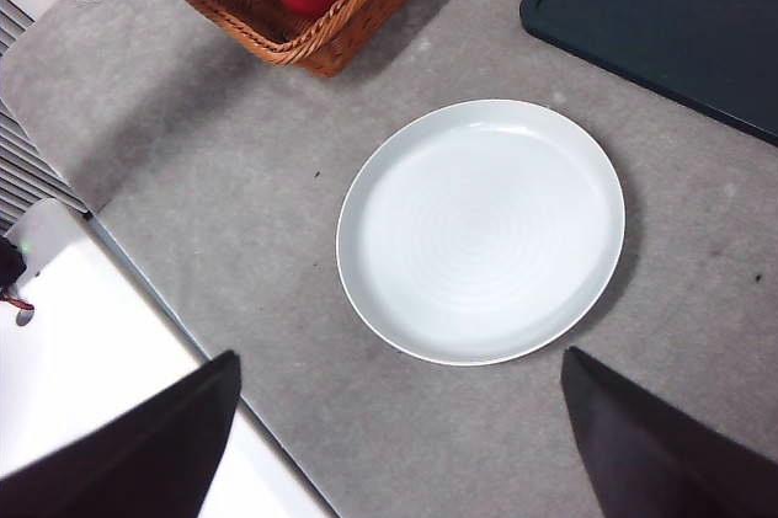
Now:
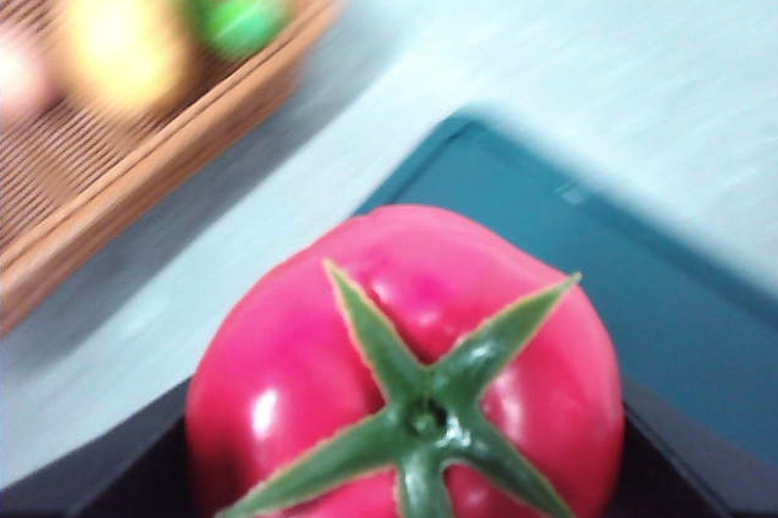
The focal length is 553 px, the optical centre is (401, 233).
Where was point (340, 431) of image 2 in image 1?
out of view
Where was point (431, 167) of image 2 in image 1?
out of view
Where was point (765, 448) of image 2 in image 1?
out of view
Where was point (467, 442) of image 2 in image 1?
out of view
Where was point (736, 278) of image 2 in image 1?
out of view
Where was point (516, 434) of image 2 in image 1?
out of view
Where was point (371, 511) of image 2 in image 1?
out of view
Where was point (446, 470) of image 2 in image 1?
out of view
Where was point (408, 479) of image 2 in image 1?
out of view
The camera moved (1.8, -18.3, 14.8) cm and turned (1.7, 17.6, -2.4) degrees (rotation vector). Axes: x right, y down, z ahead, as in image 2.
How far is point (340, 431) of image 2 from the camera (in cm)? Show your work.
In image 1: out of view, so can't triangulate
Depth ≈ 7.6 cm
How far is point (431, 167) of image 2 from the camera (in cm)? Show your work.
In image 1: out of view, so can't triangulate
Depth ≈ 32.1 cm
